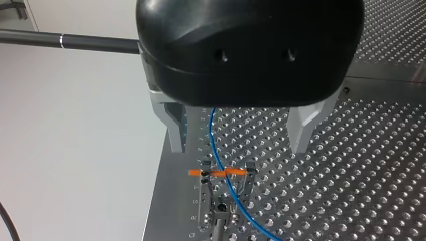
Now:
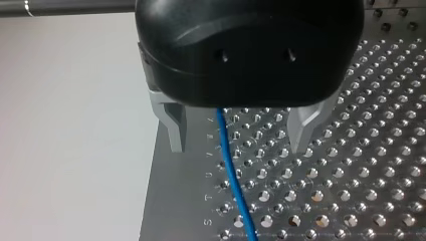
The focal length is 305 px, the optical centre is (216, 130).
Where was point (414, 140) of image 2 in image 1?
[333, 164]
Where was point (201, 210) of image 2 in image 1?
[191, 193]
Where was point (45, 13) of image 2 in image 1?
[75, 47]
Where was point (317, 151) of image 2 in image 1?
[270, 164]
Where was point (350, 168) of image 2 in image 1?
[289, 177]
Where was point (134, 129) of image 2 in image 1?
[145, 140]
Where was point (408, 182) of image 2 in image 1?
[324, 188]
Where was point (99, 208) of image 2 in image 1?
[120, 189]
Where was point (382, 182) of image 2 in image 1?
[308, 187]
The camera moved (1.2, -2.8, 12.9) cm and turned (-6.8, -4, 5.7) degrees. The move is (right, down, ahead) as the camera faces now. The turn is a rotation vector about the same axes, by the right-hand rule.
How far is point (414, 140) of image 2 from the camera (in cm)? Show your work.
Same point in image 1: (333, 164)
Lens distortion: small
Without the rotation = (333, 164) rotated by (6.8, 4, -5.7) degrees = (359, 115)
Shift in x = 359 - 414 = -55 px
Pixels from centre = 359 - 216 = 143 px
Depth = (focal length * move right - pixels from centre * move ahead) / shift = (305 * 1.2 - 143 * 12.9) / (-55) = (366 - 1844.7) / (-55) = -1478.7 / (-55) = 26.9 cm
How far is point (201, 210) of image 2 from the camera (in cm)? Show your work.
Same point in image 1: (191, 193)
Lens distortion: small
Without the rotation = (191, 193) rotated by (6.8, 4, -5.7) degrees = (217, 157)
Shift in y = 157 - 210 = -53 px
Pixels from centre = 157 - 130 = 27 px
Depth = (focal length * move down - pixels from centre * move ahead) / shift = (305 * (-2.8) - 27 * 12.9) / (-53) = (-854 - 348.3) / (-53) = -1202.3 / (-53) = 22.7 cm
